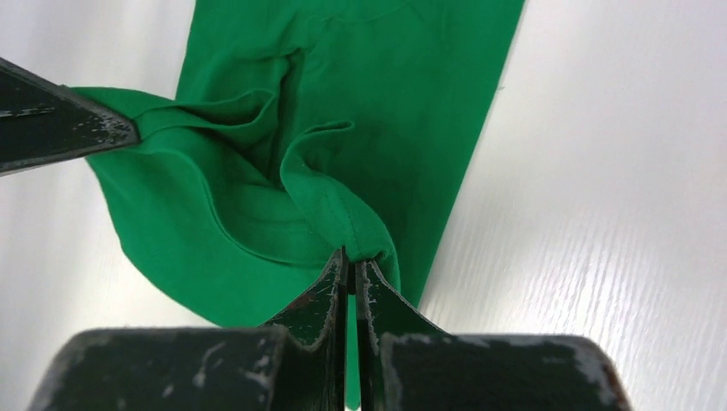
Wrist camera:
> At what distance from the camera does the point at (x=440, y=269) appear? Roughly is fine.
23 cm
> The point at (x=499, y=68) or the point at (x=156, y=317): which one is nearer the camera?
the point at (x=499, y=68)
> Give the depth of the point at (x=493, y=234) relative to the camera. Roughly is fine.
22 cm
